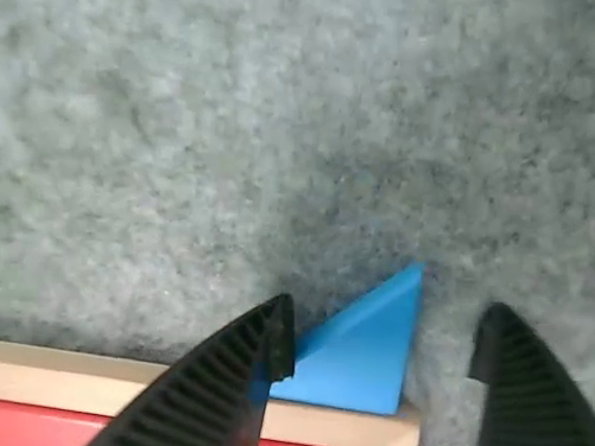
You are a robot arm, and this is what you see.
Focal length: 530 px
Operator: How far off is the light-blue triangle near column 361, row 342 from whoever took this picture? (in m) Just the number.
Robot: 0.114
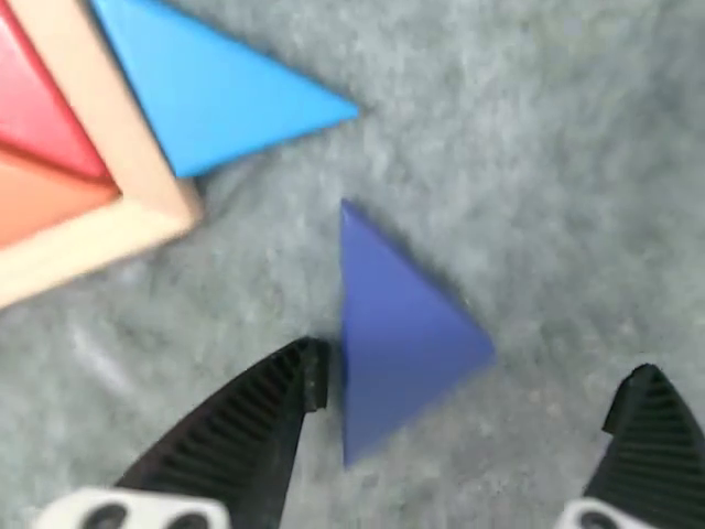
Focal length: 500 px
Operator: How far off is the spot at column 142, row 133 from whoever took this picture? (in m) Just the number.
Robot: 0.086
